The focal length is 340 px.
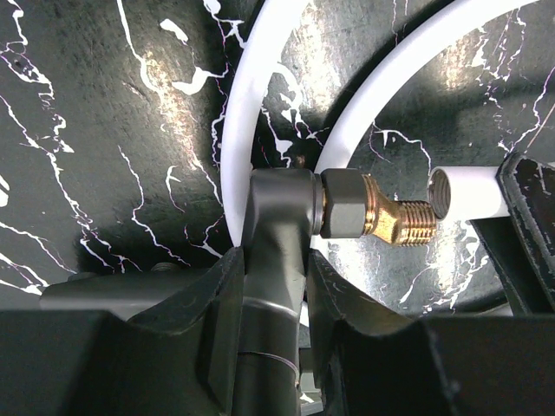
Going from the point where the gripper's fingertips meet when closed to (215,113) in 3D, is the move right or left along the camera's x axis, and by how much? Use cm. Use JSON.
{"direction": "left", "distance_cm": 2.7}

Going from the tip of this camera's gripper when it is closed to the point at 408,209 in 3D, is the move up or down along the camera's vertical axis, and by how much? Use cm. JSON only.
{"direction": "up", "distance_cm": 2.0}

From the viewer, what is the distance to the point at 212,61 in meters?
0.14

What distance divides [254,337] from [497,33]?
16.5 cm

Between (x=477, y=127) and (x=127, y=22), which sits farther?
(x=477, y=127)

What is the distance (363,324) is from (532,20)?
0.529ft

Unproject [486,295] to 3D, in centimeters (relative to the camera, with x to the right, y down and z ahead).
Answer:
(16.0, 6.5, 25.8)

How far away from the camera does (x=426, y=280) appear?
0.781ft

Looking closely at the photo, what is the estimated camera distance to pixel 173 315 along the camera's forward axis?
2.93 inches

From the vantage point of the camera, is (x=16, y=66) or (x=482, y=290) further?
(x=482, y=290)

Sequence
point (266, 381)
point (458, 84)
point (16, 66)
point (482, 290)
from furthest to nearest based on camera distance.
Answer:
point (482, 290) → point (458, 84) → point (16, 66) → point (266, 381)

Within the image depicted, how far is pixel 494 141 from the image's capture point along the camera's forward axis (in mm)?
179

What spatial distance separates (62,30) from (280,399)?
0.16m

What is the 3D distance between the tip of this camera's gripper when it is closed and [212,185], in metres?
0.05

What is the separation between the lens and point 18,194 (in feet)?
0.54

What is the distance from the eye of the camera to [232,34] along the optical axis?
0.444 ft

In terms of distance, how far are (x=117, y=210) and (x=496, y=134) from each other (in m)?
0.20

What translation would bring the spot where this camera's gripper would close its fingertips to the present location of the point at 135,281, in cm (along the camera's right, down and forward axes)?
(-6.9, 1.6, 1.8)

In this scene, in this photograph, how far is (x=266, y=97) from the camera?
0.15m

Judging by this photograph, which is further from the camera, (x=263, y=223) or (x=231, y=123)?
(x=231, y=123)

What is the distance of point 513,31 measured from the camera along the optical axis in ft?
0.49

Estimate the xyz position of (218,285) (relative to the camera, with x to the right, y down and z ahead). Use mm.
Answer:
(-17, 22, 98)

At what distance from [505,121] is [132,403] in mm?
202

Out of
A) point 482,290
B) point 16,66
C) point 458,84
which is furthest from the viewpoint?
point 482,290

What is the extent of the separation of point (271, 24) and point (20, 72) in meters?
0.10

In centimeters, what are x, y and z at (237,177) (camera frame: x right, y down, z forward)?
(-2.0, -1.6, 16.0)

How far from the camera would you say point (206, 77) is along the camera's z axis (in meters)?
0.14
